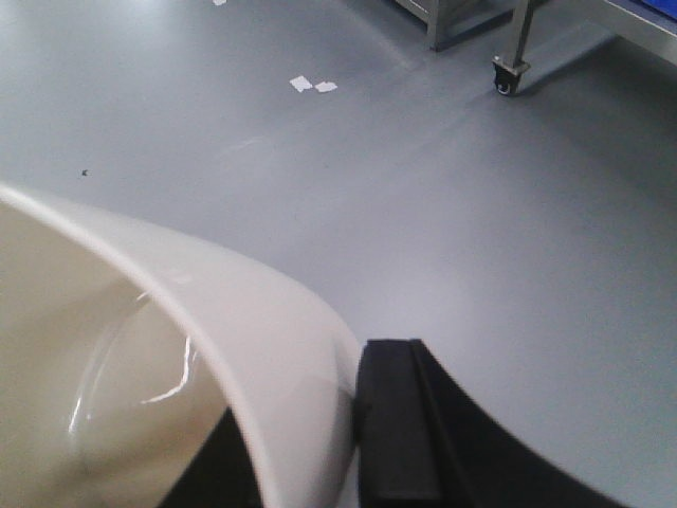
Comparing how far the white bin located at (x=213, y=287) and the surface at (x=94, y=288) are from the camera, the nearer is the white bin located at (x=213, y=287).
The z-distance from the camera to the surface at (x=560, y=38) is 167.3 centimeters.
The distance between the camera and the surface at (x=647, y=380) comes out to 104.8 centimeters.
